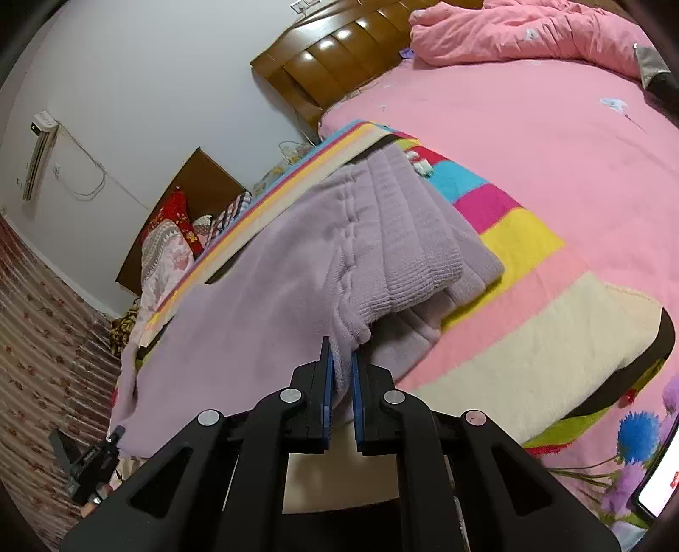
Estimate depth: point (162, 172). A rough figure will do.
Roughly 1.42 m.
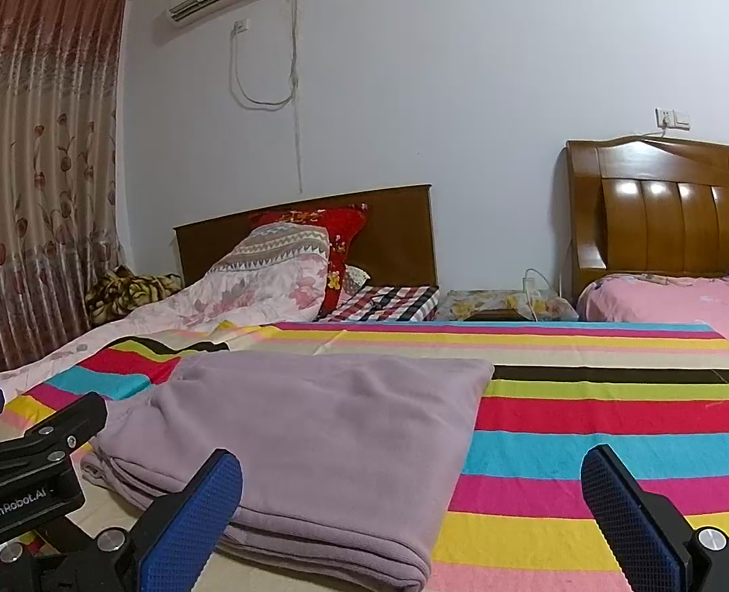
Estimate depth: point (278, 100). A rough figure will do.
Roughly 1.99 m.
